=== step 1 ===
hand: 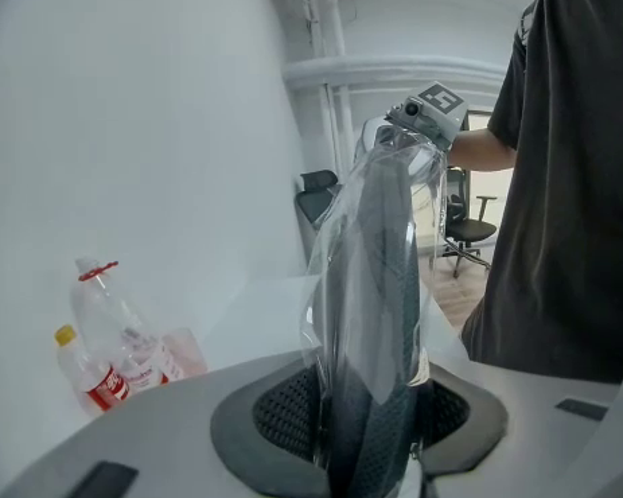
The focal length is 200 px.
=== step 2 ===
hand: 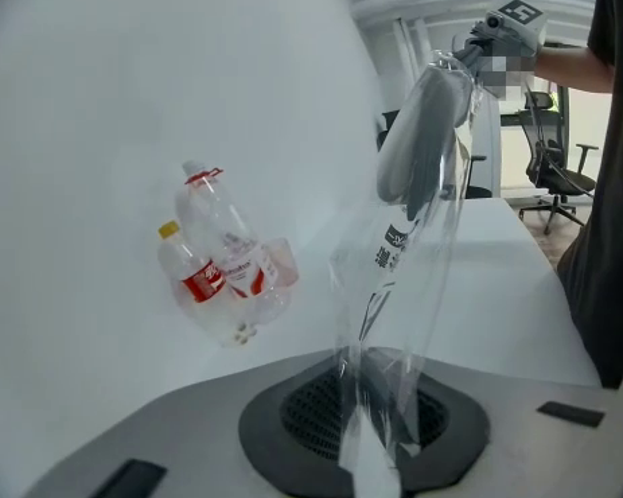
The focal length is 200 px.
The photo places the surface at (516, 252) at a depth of 27 centimetres.
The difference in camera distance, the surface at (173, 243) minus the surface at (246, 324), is -10 centimetres.
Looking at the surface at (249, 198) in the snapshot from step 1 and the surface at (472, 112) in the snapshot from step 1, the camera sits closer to the surface at (249, 198) in the snapshot from step 1.
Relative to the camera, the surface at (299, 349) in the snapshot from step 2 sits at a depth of 32 centimetres.
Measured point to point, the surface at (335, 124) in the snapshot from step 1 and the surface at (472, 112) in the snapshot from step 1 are 163 centimetres apart.
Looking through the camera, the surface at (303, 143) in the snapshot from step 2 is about 61 centimetres away.
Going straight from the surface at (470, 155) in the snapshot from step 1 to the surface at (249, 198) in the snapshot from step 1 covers 81 centimetres.
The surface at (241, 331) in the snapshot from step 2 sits 39 centimetres from the camera.
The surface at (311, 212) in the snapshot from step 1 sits 167 centimetres from the camera.
